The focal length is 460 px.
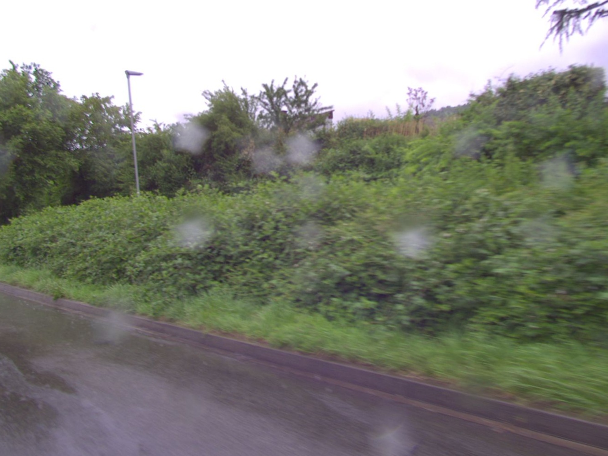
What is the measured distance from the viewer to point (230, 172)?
18312mm

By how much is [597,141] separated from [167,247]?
9.31m

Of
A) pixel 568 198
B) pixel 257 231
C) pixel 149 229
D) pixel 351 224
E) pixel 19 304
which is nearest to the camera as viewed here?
pixel 568 198

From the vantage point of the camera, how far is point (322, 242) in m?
7.03

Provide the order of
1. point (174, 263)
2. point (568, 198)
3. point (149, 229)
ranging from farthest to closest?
1. point (149, 229)
2. point (174, 263)
3. point (568, 198)

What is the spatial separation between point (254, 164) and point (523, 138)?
10283 millimetres

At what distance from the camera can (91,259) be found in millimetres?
11515

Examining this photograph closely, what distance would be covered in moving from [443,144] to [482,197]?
6.48 meters

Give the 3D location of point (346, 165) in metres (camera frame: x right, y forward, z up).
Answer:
(1.47, 15.81, 2.11)

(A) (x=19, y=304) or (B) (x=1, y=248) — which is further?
(B) (x=1, y=248)

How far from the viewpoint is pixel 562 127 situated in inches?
394

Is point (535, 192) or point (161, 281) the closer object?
point (535, 192)

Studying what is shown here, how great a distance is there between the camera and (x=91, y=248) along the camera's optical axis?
1152cm

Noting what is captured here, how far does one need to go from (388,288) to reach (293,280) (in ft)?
5.22

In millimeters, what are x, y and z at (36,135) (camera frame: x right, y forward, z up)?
(-12715, 21865, 4280)

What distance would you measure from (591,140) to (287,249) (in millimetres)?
7237

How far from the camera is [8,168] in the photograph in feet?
68.8

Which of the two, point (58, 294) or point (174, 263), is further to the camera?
point (58, 294)

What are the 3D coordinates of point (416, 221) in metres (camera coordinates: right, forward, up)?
(1.61, 6.58, 0.09)

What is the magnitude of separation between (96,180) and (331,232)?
22479 millimetres

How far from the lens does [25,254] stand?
48.4 ft

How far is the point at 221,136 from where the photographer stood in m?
18.0

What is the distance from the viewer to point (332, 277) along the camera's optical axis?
6025 millimetres
